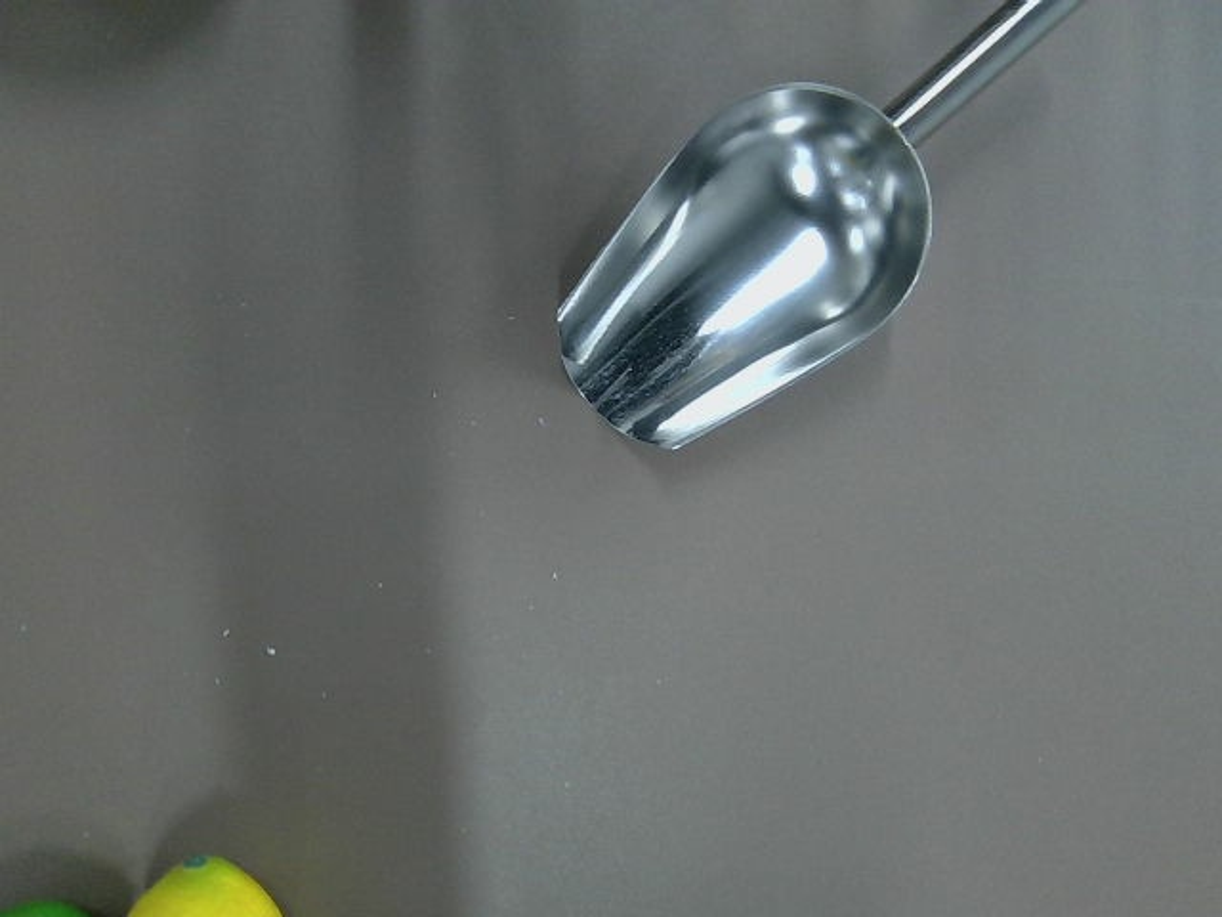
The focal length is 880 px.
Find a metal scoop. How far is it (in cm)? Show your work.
Pixel: (755, 258)
Edges: (738, 106), (913, 281)
Size in pixels = sqrt((913 - 738)^2 + (281 - 106)^2) = 247 px
True size ≈ 9.0 cm
Depth = focal length * true size / size in pixels = 880 * 9.0 / 247 = 32.1 cm
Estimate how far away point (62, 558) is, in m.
0.352
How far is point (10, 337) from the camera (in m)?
0.348
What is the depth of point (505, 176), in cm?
35.3
